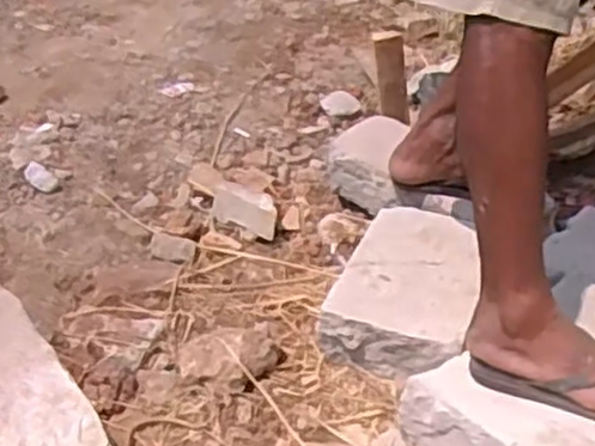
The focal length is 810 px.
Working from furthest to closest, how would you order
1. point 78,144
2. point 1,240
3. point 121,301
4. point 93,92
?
point 93,92 > point 78,144 > point 1,240 > point 121,301

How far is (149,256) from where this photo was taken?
144.6cm

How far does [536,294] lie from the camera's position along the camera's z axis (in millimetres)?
1014

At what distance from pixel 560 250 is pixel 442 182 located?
22.9 centimetres

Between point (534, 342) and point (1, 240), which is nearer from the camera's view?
point (534, 342)

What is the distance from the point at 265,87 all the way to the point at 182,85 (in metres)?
0.23

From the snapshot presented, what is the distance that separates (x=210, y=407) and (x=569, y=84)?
944 millimetres

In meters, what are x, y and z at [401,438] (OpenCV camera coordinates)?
(0.134, 0.278, 1.062)

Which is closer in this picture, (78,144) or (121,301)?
(121,301)

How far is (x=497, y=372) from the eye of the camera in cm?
104.8

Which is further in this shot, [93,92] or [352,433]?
[93,92]

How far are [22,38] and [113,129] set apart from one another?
2.575 ft

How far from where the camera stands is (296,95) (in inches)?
85.02

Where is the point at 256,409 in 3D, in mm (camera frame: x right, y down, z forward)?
(-55, 251, 1093)

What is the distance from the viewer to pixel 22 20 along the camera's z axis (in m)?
2.66

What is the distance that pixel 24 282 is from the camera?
132.5 cm

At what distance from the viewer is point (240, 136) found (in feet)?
6.33

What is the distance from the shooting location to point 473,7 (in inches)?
37.86

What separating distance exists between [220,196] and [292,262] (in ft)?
0.67

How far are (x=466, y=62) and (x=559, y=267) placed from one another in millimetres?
475

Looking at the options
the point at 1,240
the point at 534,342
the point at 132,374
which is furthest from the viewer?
the point at 1,240

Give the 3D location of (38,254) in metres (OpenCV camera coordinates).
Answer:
(-0.467, 0.056, 1.439)

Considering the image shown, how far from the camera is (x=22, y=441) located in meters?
1.02
